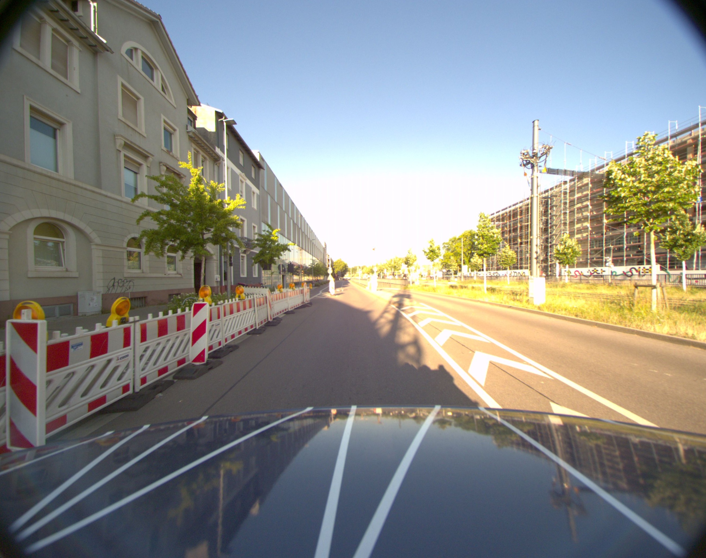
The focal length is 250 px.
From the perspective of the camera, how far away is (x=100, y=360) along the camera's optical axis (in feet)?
9.28

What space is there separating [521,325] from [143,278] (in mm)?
16793

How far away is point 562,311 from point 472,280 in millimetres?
38931

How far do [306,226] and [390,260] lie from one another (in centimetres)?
2533

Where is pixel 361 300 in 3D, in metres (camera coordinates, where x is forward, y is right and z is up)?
(18.39, 0.51, -1.38)

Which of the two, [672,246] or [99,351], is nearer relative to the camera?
[99,351]

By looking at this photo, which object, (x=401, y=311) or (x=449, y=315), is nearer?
(x=449, y=315)

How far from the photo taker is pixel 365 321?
9288 mm

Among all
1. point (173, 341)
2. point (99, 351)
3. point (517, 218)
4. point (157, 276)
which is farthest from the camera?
point (517, 218)

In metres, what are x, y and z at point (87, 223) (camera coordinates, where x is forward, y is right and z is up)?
(9.90, -10.67, 2.32)

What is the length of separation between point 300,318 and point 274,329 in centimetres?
243

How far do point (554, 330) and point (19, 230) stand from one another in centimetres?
1679

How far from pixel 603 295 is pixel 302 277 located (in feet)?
168

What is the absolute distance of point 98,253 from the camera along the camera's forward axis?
10.3 meters

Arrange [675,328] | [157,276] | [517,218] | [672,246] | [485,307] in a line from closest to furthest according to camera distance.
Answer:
1. [675,328]
2. [485,307]
3. [157,276]
4. [672,246]
5. [517,218]

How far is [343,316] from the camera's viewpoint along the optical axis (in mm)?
10757

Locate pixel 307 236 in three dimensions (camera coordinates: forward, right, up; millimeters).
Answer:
(69730, -13084, 12629)

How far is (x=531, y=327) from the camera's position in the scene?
25.0 ft

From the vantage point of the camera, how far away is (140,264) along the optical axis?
1267 centimetres

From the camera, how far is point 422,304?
14.7 meters

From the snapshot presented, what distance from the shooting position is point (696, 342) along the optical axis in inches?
200

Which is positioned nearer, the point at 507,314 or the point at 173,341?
the point at 173,341

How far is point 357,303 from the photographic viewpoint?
51.7ft
